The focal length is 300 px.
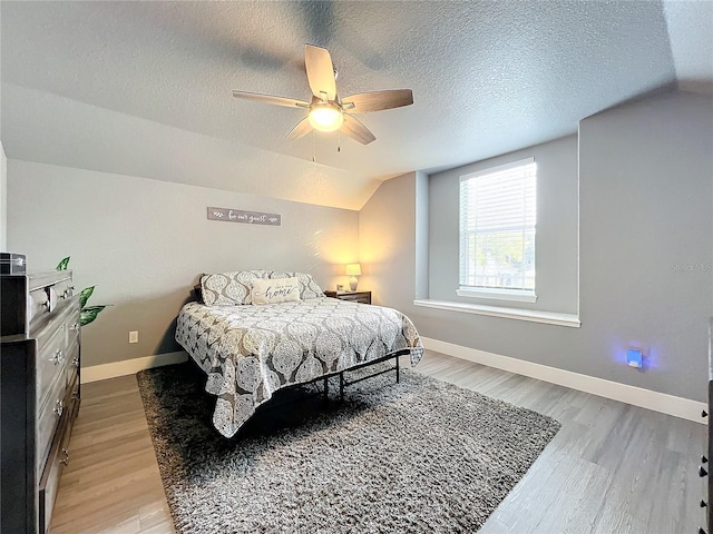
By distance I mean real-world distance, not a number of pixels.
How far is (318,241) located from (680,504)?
4.06 metres

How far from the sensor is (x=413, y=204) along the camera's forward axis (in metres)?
4.18

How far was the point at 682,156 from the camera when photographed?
221 centimetres

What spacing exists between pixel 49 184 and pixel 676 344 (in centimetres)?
539

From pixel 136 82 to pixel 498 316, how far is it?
3.74 meters

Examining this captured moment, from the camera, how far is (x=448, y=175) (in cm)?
412

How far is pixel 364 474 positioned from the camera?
5.24 ft

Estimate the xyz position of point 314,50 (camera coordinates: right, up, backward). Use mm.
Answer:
(-198, 1028, -1408)

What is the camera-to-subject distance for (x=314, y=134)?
2928 millimetres

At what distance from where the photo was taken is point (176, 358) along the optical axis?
132 inches

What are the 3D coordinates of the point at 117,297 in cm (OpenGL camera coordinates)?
(-243, -31, -301)

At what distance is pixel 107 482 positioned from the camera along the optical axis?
155 cm

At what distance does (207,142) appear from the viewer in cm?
299

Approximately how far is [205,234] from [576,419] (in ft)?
13.0

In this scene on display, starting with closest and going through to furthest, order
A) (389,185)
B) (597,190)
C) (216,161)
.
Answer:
(597,190) < (216,161) < (389,185)

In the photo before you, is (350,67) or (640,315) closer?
(350,67)

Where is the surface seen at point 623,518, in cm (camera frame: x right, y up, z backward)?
(120, -113, -133)

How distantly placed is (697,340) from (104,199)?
5198 mm

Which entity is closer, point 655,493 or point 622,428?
point 655,493

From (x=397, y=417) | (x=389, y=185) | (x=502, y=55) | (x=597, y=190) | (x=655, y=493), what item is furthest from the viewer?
(x=389, y=185)

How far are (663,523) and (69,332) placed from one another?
3.20 meters

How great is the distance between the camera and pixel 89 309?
272 cm

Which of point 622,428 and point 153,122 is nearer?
point 622,428
